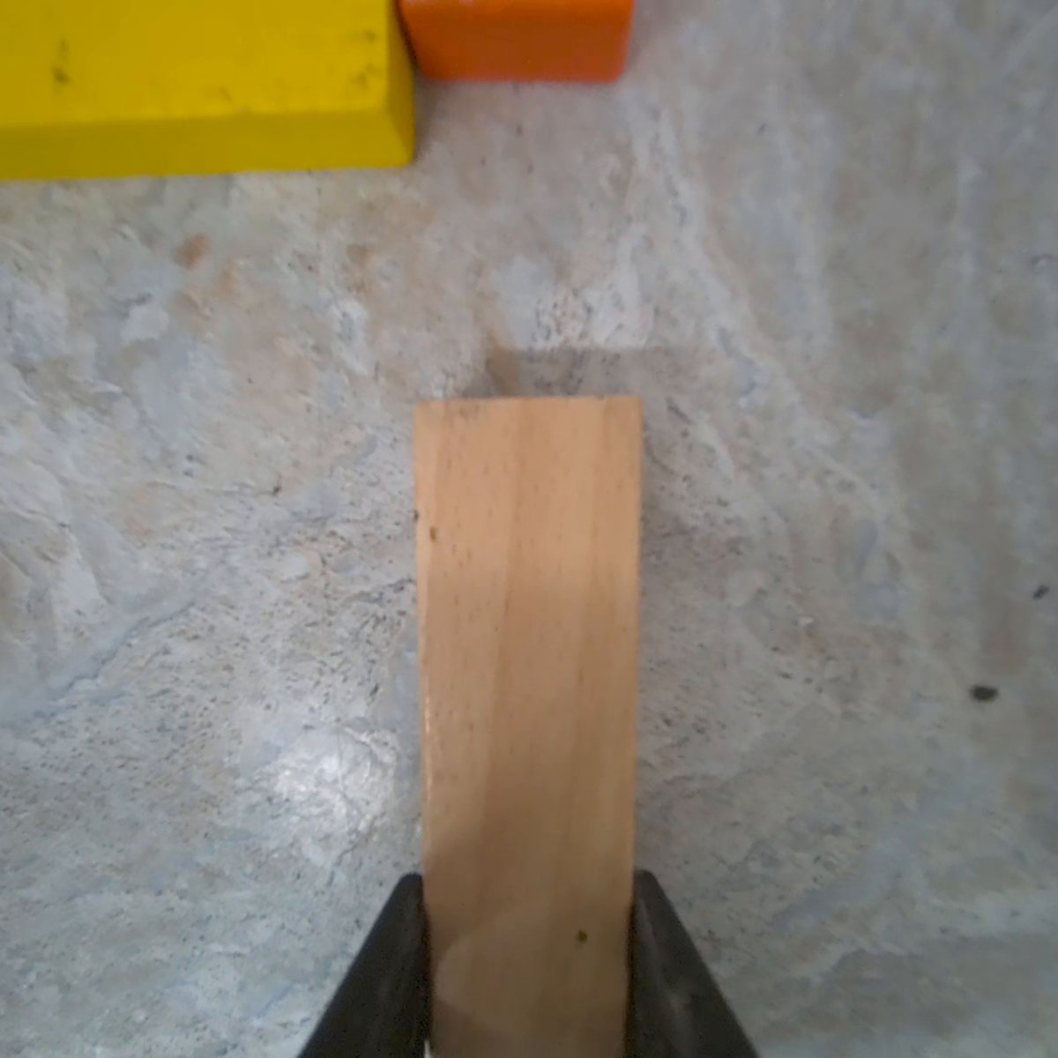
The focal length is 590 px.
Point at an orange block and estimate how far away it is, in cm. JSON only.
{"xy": [475, 38], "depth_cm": 8.0}
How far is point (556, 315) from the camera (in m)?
0.092
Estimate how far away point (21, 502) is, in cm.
10.2
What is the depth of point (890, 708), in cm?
9.4
